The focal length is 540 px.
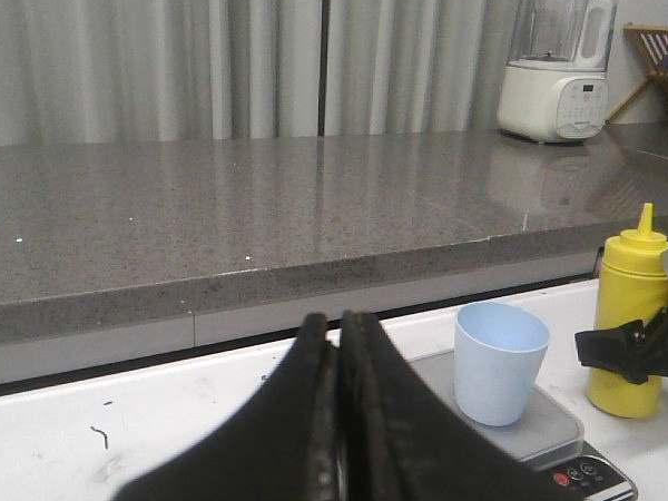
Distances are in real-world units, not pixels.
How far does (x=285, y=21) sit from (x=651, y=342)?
95.9 centimetres

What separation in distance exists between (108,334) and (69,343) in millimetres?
35

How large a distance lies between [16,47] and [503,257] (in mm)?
927

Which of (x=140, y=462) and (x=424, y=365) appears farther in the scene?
(x=424, y=365)

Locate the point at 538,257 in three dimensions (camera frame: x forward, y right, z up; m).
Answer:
(0.750, 0.281, -0.010)

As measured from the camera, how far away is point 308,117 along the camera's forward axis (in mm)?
1232

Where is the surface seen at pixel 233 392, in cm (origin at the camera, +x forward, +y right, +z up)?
(55.2, -10.0, -14.0)

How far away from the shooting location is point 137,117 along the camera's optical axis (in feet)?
3.682

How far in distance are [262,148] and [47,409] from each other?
2.278 feet

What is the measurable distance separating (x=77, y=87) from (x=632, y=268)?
3.246 feet

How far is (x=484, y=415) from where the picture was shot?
0.456m

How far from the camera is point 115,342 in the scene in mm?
566

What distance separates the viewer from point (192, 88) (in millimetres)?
1140

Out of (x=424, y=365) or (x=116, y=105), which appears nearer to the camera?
(x=424, y=365)

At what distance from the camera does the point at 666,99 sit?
1.592 m

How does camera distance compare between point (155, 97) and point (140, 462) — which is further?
point (155, 97)

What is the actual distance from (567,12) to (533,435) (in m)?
1.094

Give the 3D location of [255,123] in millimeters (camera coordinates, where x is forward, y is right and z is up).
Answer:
(1194, -172, 280)

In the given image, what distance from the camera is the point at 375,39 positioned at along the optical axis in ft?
4.010

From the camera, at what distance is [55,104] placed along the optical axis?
105.8 centimetres

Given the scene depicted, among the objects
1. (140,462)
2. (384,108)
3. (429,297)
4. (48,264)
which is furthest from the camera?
(384,108)

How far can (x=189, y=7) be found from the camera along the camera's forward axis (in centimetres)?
107.2

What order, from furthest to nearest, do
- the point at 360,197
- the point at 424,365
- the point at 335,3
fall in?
the point at 335,3
the point at 360,197
the point at 424,365
